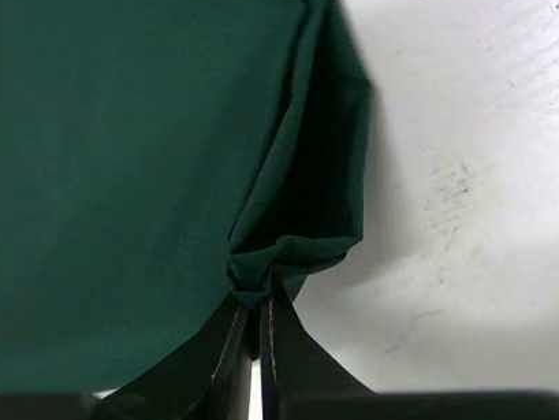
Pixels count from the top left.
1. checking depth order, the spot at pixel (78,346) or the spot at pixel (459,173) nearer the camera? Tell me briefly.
The spot at pixel (459,173) is closest.
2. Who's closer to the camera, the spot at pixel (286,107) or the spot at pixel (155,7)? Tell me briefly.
The spot at pixel (286,107) is in front.
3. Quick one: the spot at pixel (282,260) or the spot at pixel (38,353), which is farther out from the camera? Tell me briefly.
I'd go with the spot at pixel (38,353).
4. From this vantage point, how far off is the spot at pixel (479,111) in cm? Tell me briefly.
Somewhere near 15.0 centimeters.
